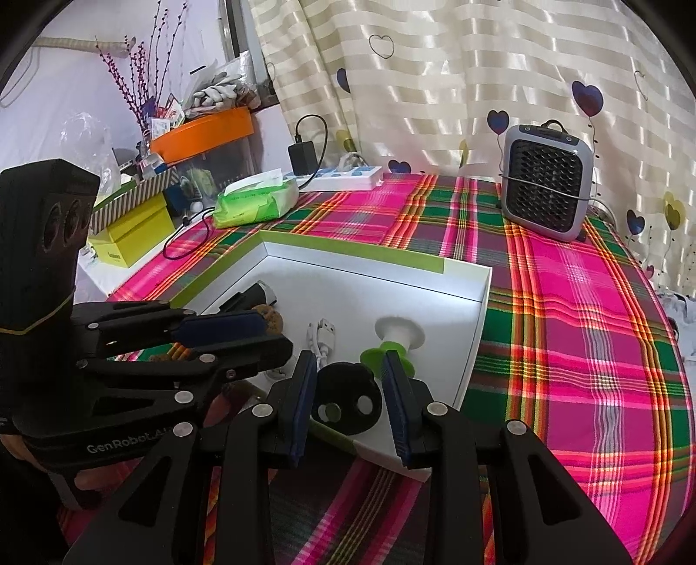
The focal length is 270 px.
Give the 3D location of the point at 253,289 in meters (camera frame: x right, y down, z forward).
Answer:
(-0.080, -0.002, 0.222)

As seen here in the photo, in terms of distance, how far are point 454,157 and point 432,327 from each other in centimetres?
39.2

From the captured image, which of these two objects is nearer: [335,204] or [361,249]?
[361,249]

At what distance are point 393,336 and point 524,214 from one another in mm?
250

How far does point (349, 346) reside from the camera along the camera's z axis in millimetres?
189

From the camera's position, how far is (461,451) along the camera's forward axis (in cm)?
5.8

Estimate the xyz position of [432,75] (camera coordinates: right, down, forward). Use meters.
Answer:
(0.149, -0.375, 0.334)

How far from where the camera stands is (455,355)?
0.166 meters

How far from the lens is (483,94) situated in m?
0.303

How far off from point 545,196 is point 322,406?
1.032ft

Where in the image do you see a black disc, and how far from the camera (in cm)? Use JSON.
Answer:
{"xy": [348, 398], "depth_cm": 12.8}

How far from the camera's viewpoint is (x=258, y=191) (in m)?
0.390

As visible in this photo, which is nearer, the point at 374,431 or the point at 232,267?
the point at 374,431

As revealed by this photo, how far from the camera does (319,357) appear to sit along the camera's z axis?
0.178 metres

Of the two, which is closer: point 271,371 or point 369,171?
point 271,371

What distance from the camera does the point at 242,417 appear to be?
0.073 m

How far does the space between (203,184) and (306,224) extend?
0.348 m

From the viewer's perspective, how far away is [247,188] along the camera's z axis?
39.3 cm
